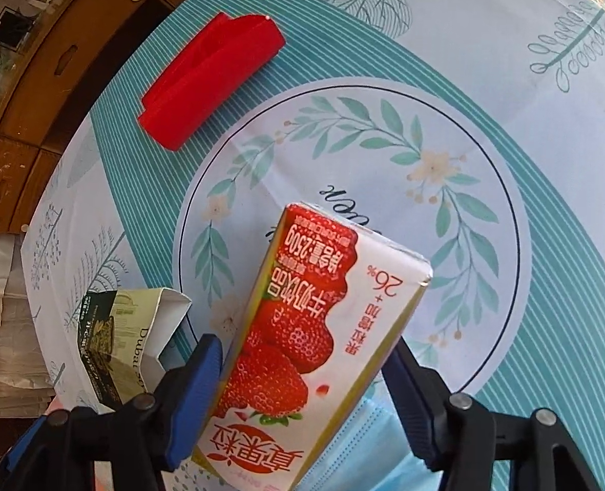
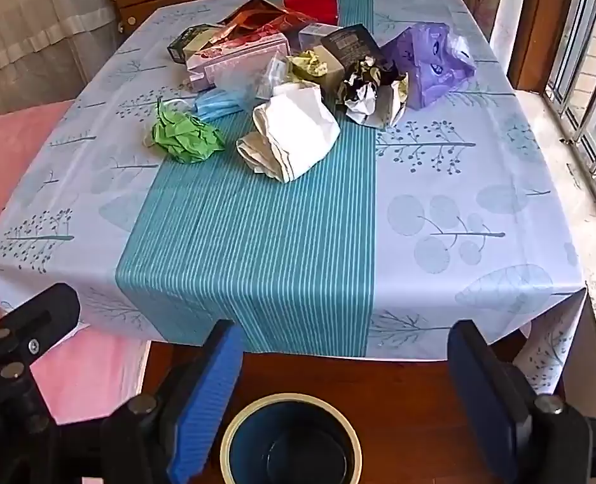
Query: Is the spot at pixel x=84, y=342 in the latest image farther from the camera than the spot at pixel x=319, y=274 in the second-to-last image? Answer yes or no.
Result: Yes
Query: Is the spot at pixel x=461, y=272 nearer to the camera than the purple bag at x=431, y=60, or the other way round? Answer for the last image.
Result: spot at pixel x=461, y=272
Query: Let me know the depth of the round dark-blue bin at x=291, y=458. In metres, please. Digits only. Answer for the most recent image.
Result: 0.795
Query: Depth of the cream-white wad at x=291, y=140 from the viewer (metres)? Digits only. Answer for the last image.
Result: 0.335
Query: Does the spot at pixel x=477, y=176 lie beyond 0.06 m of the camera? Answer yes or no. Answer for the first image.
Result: Yes
